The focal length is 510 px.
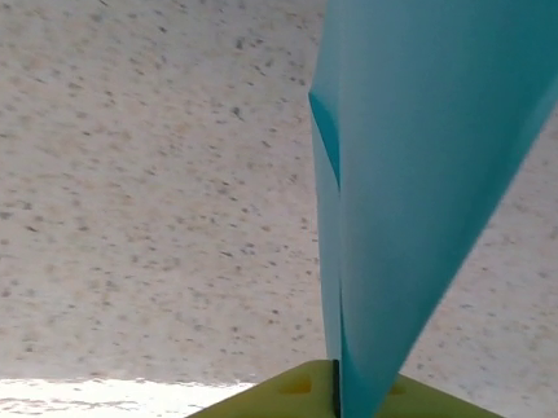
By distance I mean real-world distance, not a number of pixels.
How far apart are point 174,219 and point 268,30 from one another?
100 millimetres

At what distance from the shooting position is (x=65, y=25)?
22.9cm

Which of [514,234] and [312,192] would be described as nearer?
[312,192]

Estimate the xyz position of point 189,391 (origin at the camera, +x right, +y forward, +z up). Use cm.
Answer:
(-4.3, 25.4, -8.9)

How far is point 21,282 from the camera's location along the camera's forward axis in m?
0.24

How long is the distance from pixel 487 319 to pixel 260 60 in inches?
7.37

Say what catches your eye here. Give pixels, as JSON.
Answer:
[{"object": "folded light-blue paper", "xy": [436, 79]}]

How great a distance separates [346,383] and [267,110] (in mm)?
185

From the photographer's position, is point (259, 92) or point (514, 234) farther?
point (514, 234)

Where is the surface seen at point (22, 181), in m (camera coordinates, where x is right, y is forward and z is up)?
(-0.111, 0.233, 0.012)

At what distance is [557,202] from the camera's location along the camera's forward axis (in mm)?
277

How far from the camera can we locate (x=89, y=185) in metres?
0.24

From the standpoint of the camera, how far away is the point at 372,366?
69 mm

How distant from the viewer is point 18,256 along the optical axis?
23.6 cm

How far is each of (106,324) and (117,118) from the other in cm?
9.5

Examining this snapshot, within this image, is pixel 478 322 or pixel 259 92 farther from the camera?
pixel 478 322

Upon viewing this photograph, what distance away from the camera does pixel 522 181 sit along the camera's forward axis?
0.893 feet

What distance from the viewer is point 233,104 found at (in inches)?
9.59
